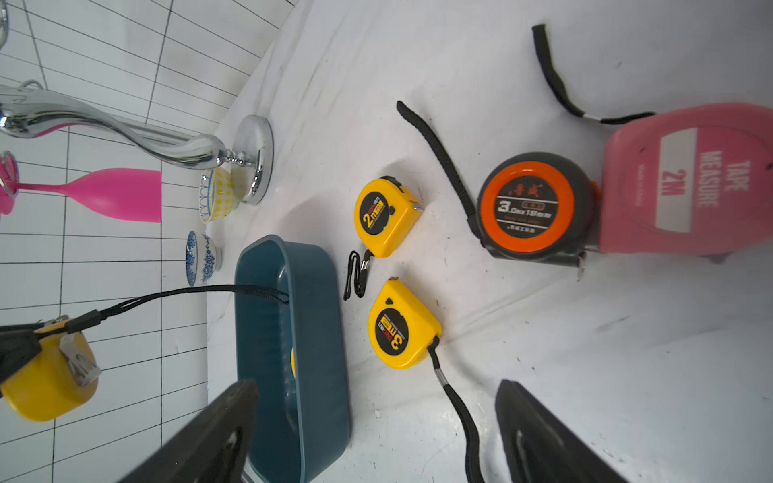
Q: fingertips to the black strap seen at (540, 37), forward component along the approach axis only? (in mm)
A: Close to 141 mm.
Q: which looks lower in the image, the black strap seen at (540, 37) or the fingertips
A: The fingertips are lower in the image.
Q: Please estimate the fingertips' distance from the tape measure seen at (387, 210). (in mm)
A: About 151 mm.
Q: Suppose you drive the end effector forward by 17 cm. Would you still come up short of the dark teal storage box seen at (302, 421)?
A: No.
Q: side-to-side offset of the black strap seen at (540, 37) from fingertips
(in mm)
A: Roughly 100 mm right for the black strap seen at (540, 37).
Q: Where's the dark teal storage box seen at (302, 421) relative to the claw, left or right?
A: Left, I think.
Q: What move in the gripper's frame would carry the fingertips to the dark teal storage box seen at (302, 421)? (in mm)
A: In the end effector's own frame, reaching the dark teal storage box seen at (302, 421) takes a move of 66 mm left, 151 mm down and 85 mm forward.
